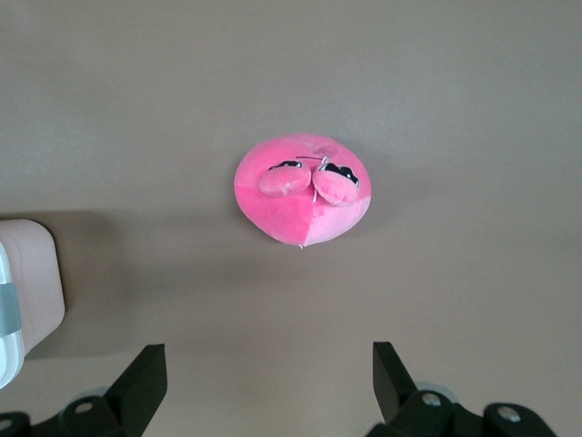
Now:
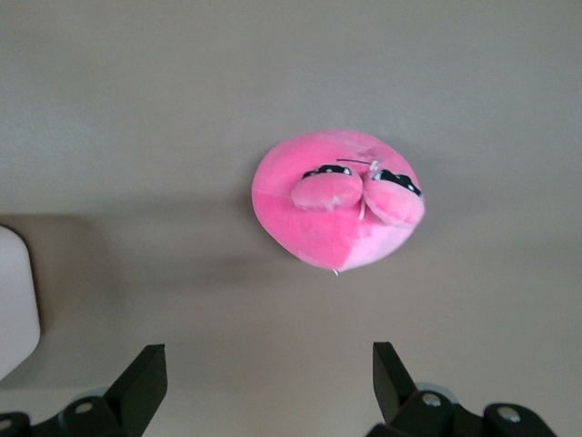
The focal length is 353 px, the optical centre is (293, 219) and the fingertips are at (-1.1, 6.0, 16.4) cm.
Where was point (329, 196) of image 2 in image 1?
[284, 183]
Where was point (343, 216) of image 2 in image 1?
[301, 200]
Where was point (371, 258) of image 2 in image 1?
[327, 233]
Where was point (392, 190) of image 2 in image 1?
[332, 178]
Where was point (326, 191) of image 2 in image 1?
[281, 179]
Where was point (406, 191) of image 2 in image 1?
[343, 178]
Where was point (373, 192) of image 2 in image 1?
[318, 180]
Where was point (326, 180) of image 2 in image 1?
[282, 171]
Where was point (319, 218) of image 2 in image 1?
[283, 202]
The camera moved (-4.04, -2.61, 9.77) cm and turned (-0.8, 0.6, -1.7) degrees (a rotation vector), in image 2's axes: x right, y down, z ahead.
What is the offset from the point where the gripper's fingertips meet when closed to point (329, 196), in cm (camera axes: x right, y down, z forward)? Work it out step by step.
Match in image 1: (284, 183)
Lens distortion: small
With the camera's turn undone = (284, 183) rotated by (0.8, -0.6, 1.7) degrees = (281, 178)
Parallax in x = 281 − 329 = -48 px
Pixels from centre = 281 − 293 = -12 px
Depth = (focal length × move right − pixels from centre × move ahead) / parallax = (353 × (-4.04) − (-12) × 9.77) / (-48) = (-1426.12 − (-117.24)) / (-48) = -1308.88 / (-48) = 27.3 cm
Right of the camera = (x − centre x) × depth / focal length = (329 − 293) × 27.3 / 353 = 2.8 cm
Down from the camera = (y − centre y) × depth / focal length = (196 − 219) × 27.3 / 353 = -1.8 cm
Offset = (right, down, depth) − fingertips = (2.8, -1.8, 27.3) − (-1.1, 6.0, 16.4) = (3.9, -7.8, 10.9) cm
Between the fingers? no
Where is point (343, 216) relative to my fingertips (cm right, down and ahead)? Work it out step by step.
Match in image 1: (301, 200)
Lens distortion: small
With the camera's turn undone = (301, 200) rotated by (0.8, -0.6, 1.7) degrees = (298, 195)
Parallax in x = 298 − 343 = -45 px
Pixels from centre = 298 − 293 = 5 px
Depth = (focal length × move right − pixels from centre × move ahead) / parallax = (353 × (-4.04) − 5 × 9.77) / (-45) = (-1426.12 − 48.85) / (-45) = -1474.97 / (-45) = 32.8 cm
Right of the camera = (x − centre x) × depth / focal length = (343 − 293) × 32.8 / 353 = 4.6 cm
Down from the camera = (y − centre y) × depth / focal length = (216 − 219) × 32.8 / 353 = -0.3 cm
Offset = (right, down, depth) − fingertips = (4.6, -0.3, 32.8) − (-1.1, 6.0, 16.4) = (5.7, -6.3, 16.4) cm
Between the fingers? no
